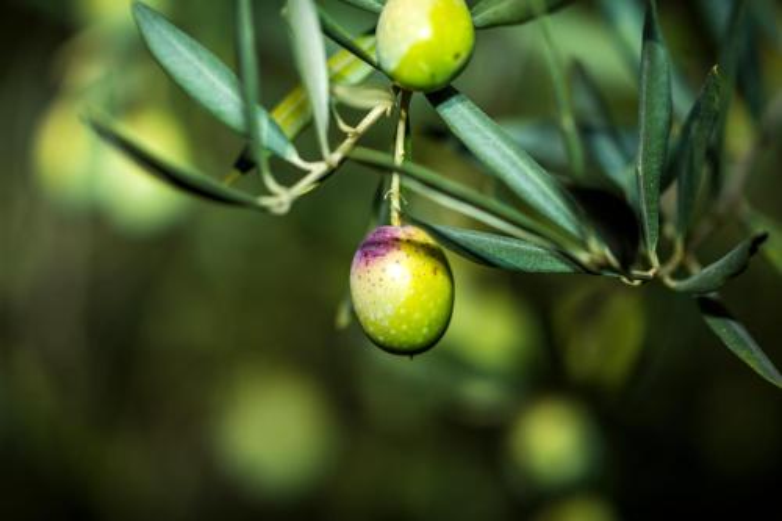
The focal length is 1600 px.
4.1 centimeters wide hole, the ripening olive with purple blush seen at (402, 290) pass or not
yes
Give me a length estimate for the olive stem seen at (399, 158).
2.4 centimeters
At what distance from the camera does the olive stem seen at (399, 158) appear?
27.3 centimeters
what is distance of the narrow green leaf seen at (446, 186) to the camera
24.5 centimeters
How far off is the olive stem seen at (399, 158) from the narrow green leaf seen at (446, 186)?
3.0 centimeters
